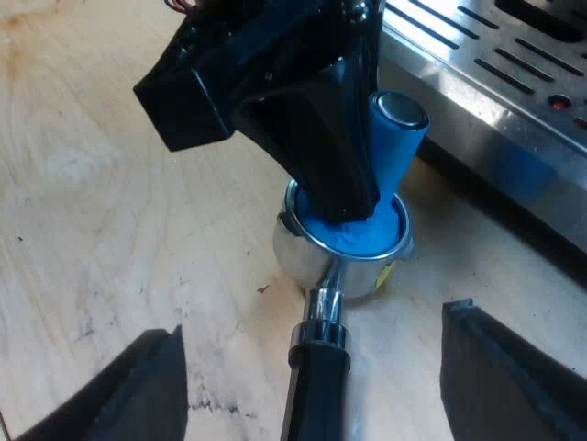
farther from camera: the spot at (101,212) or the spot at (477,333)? the spot at (101,212)
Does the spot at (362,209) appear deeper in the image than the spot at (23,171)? nope
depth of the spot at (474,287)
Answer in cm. 27.0 cm
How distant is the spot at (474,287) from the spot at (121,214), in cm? 18.9 cm
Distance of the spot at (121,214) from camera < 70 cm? yep
